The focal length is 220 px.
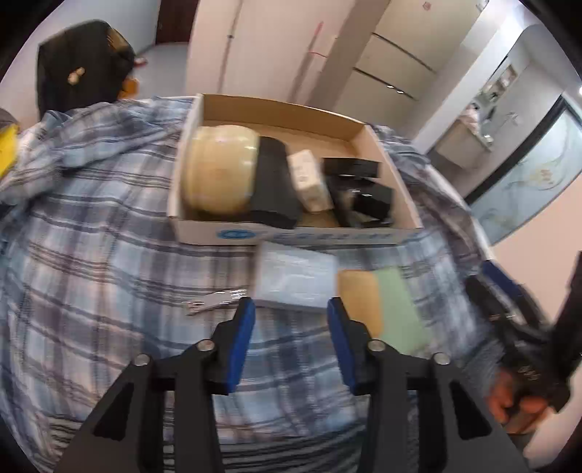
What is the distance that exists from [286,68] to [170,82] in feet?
4.121

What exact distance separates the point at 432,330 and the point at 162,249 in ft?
0.939

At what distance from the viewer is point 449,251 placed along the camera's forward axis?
288 mm

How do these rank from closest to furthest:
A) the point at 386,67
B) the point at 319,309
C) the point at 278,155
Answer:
the point at 319,309 → the point at 278,155 → the point at 386,67

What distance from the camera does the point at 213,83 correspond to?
1.202 m

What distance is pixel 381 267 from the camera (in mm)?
224

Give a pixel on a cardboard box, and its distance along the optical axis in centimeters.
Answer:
(294, 235), 17.8 centimeters

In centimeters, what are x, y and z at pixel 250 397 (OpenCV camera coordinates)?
(-2.8, 10.6, 12.8)

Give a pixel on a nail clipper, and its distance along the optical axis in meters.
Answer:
(212, 300), 0.155 meters

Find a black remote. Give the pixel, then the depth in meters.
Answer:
[274, 187], 0.166 meters

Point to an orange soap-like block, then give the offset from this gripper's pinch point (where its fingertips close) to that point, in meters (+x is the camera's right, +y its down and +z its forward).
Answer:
(358,297), offset (0.054, 0.006, 0.040)

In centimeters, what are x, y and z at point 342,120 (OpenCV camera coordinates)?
(7.4, -17.9, 27.8)

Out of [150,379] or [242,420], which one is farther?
[242,420]

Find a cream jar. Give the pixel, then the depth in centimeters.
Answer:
[218,169], 13.4 centimeters

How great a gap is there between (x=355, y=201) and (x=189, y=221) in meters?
0.155

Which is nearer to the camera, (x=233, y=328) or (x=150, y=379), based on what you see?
(x=150, y=379)

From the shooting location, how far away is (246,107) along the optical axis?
0.237 m

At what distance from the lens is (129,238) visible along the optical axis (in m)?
0.151

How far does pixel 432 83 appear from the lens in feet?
2.917

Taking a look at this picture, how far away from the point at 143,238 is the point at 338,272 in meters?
0.176

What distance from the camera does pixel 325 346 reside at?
0.540 ft

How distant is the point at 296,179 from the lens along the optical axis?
19.3 cm

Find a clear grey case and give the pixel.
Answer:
[294,280]
